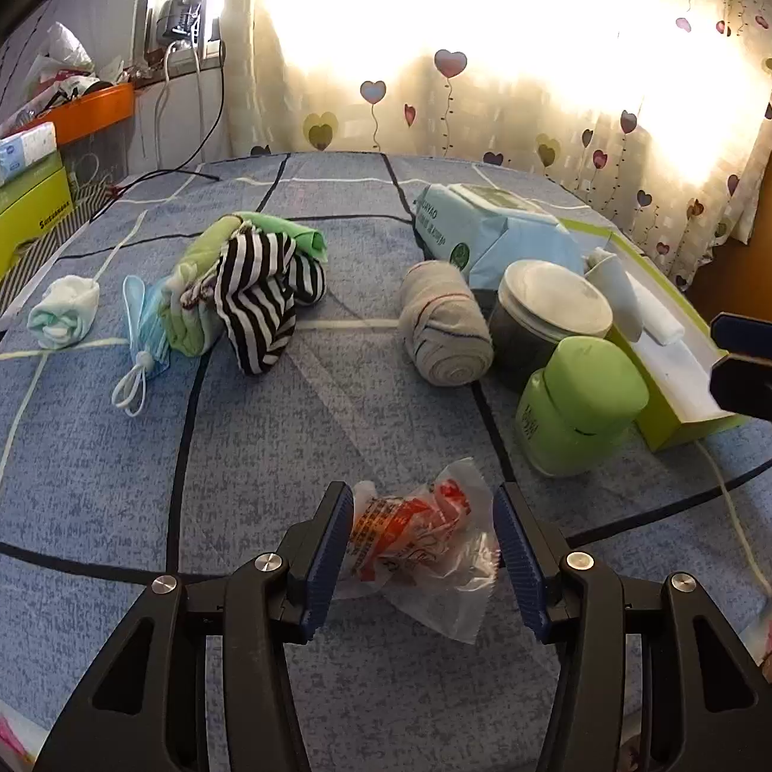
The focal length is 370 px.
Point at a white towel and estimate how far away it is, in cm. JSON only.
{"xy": [443, 328], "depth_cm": 18.2}
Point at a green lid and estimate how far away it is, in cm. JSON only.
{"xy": [598, 392], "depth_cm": 14.5}
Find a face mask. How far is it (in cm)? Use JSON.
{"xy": [146, 333], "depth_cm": 16.5}
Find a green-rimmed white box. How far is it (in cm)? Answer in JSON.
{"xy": [684, 405], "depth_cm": 23.8}
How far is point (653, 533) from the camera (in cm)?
16.6
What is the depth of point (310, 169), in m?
0.436
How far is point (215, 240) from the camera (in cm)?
19.7
